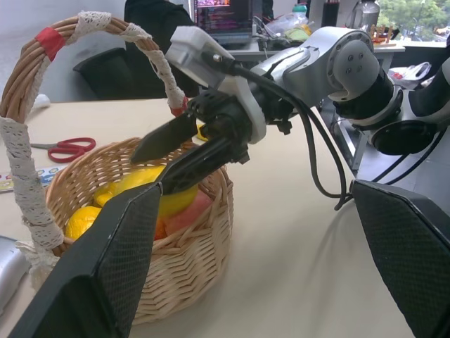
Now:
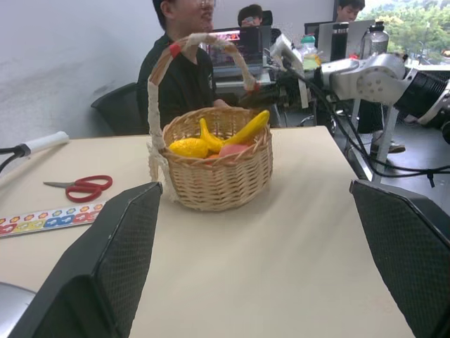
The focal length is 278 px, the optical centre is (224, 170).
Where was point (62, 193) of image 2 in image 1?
[44, 153]
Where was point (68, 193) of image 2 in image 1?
[50, 154]
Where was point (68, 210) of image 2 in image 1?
[51, 169]
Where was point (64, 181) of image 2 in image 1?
[46, 143]
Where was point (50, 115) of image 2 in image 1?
hidden
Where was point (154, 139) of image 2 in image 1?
moved
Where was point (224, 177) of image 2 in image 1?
moved
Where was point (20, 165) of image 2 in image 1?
out of view
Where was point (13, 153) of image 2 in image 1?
out of view
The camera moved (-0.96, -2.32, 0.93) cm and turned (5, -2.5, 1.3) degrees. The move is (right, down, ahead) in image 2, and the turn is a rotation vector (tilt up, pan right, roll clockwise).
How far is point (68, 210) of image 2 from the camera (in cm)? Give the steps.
Match in image 1: (51, 169)
Lens distortion: small
With the camera's turn undone = (51, 169) rotated by (-5, 2.5, -1.3) degrees = (67, 197)
Shift in y = 197 - 210 = -13 px
Pixels from centre = 197 - 170 = 27 px
Depth = (focal length · move down - pixels from centre · move ahead) / shift = (278 · (-2.32) - 27 · 0.93) / (-13) = (-644.96 - 25.11) / (-13) = -670.07 / (-13) = 51.5 cm
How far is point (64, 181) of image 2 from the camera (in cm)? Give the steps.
Match in image 1: (46, 143)
Lens distortion: small
With the camera's turn undone = (46, 143) rotated by (-5, 2.5, -1.3) degrees = (63, 172)
Shift in y = 172 - 181 = -9 px, too small to triangulate
Depth ≈ 61.8 cm
